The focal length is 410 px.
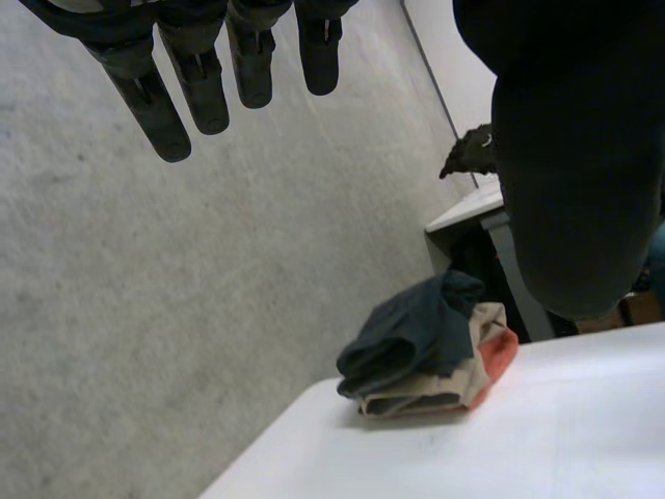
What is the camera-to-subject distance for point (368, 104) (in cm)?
167.9

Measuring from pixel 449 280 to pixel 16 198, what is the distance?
0.653m

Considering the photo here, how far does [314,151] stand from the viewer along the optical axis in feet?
4.099

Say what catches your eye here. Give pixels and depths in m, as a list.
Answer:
- wall [157, 313]: 0.708 m

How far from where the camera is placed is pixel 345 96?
60.20 inches

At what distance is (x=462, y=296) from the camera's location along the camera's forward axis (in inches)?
24.24

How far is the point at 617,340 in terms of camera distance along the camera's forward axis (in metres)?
0.582

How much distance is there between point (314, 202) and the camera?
1177 millimetres

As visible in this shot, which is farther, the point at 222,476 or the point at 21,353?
the point at 222,476

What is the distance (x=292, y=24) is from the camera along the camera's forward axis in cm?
138.4

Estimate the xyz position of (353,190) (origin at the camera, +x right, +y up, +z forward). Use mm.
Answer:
(68, 208, 1367)

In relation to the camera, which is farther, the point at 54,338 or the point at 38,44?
the point at 38,44

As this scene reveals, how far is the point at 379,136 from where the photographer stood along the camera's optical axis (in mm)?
1665

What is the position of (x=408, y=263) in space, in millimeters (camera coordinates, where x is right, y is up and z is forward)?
(283, -40, 1537)

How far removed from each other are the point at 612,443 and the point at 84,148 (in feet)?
2.788

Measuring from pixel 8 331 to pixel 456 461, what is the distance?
1.963 feet

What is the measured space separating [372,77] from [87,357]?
5.264 ft

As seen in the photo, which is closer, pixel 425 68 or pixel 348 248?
pixel 348 248
